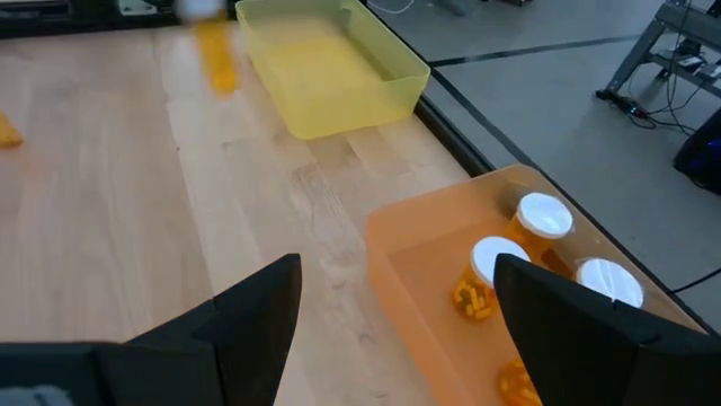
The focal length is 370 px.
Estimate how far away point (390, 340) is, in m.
0.29
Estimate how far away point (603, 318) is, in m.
0.07
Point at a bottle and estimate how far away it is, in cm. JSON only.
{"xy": [474, 298], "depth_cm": 31.2}
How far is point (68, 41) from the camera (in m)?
0.52
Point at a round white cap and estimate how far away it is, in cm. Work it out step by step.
Pixel: (544, 214)
Endpoints: (519, 207), (571, 224)
Size in the image = sqrt((571 - 519)**2 + (224 - 207)**2) = 55 px
True size ~ 4.4 cm
Distance = focal length * true size / size in the image = 370 * 4.4 / 55 = 29.6 cm
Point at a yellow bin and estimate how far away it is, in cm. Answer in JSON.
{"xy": [344, 77], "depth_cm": 53.2}
